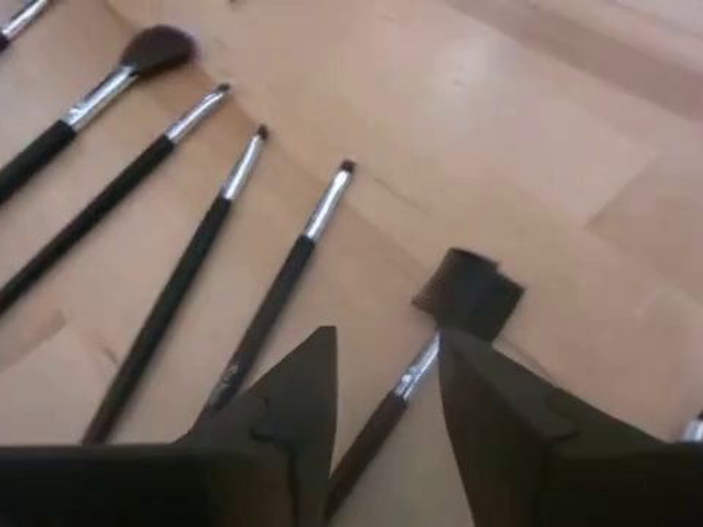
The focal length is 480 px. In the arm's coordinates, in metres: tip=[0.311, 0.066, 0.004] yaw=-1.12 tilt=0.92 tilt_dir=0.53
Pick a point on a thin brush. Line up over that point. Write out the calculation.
Thin brush: pixel (135, 365)
Spot straight below the gripper: (394, 379)
Error right in the image ≈ -0.073 m
Error up in the image ≈ 0.004 m
Image right, in the arm's axes = (cos(yaw), sin(yaw)) = (cos(-1.12), sin(-1.12)) = (0.436, -0.900)
Image up, in the arm's axes = (-sin(yaw), cos(yaw)) = (0.900, 0.436)
Move = error right × image right + error up × image up = -0.073 × (0.436, -0.900) + 0.004 × (0.900, 0.436) = (-0.028, 0.067) m
Target = tip + move = (0.311, 0.066) + (-0.028, 0.067) = (0.283, 0.133) m
Length of the move = √((-0.028)² + 0.067²) = 0.073 m
Lined up before moving (within 0.02 m)? 0.073 ≥ 0.02, so no
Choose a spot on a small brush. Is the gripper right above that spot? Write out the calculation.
Small brush: pixel (2, 37)
Spot straight below the gripper: (394, 379)
Error right in the image ≈ -0.181 m
Error up in the image ≈ 0.171 m
Image right, in the arm's axes = (cos(yaw), sin(yaw)) = (cos(-1.12), sin(-1.12)) = (0.436, -0.900)
Image up, in the arm's axes = (-sin(yaw), cos(yaw)) = (0.900, 0.436)
Move = error right × image right + error up × image up = -0.181 × (0.436, -0.900) + 0.171 × (0.900, 0.436) = (0.075, 0.237) m
Target = tip + move = (0.311, 0.066) + (0.075, 0.237) = (0.386, 0.303) m
Length of the move = √(0.075² + 0.237²) = 0.249 m
Lined up (within 0.02 m)? 0.249 ≥ 0.02, so no
